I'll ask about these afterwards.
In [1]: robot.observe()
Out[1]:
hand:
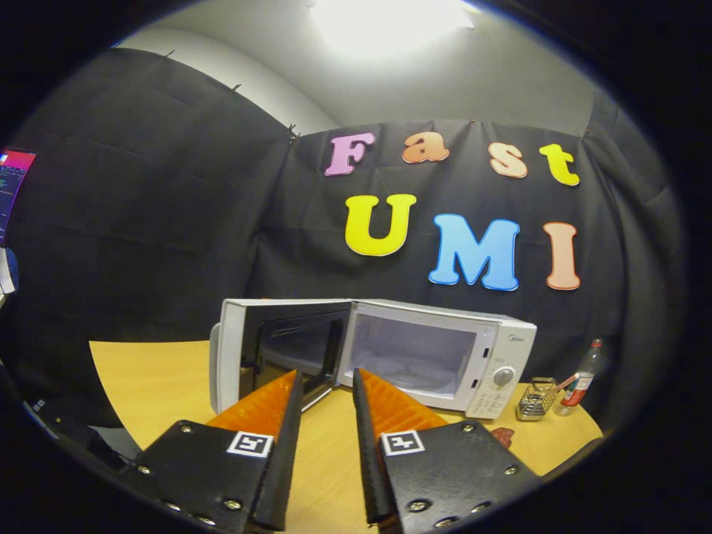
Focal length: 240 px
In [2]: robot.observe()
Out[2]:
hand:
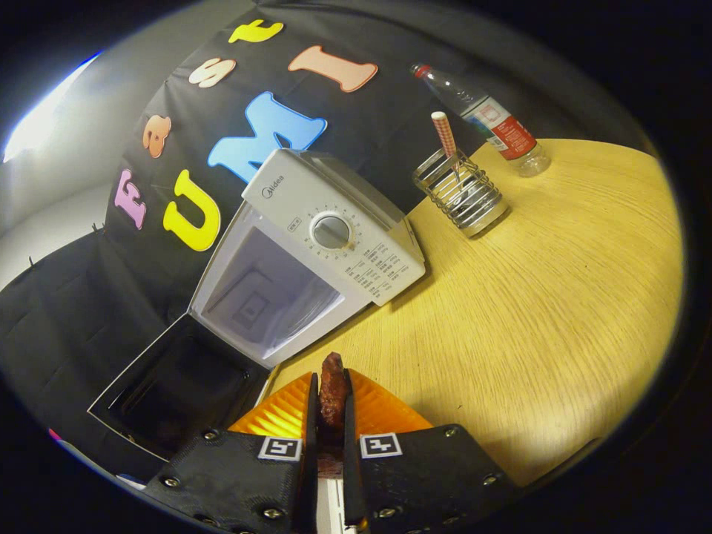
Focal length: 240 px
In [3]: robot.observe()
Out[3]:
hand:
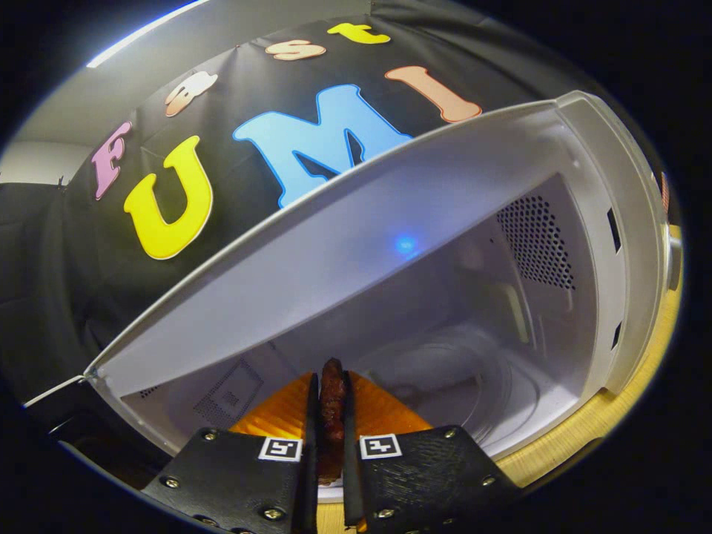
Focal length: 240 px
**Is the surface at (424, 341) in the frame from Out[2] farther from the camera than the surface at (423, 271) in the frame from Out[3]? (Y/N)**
N

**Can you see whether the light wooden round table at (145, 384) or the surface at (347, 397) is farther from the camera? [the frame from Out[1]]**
surface at (347, 397)

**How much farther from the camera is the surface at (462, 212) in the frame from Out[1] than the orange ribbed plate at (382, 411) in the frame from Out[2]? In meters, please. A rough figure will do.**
0.79

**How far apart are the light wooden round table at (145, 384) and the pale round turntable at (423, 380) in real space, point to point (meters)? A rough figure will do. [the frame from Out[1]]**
0.61

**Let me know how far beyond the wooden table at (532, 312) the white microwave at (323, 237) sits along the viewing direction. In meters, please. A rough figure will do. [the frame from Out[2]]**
0.12

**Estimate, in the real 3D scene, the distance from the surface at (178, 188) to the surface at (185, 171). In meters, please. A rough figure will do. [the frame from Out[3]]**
0.06

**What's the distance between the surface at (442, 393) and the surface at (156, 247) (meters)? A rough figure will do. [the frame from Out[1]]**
1.07

